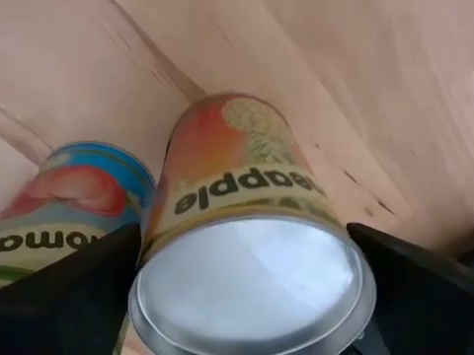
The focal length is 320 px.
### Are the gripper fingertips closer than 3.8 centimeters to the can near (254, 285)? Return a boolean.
true

